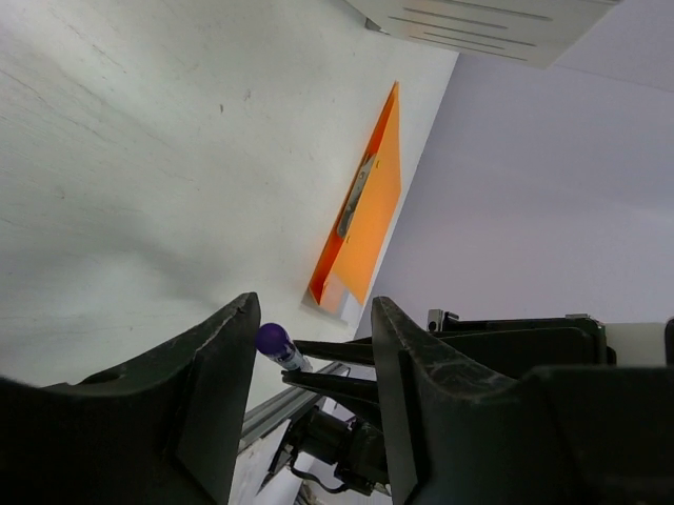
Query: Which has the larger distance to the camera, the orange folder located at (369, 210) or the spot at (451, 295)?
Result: spot at (451, 295)
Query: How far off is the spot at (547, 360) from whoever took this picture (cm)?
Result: 16.2
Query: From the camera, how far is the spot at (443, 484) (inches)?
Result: 2.5
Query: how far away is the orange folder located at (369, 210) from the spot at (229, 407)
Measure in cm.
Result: 43.8
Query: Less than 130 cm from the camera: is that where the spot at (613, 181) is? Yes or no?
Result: yes
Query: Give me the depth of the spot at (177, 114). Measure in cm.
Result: 15.3
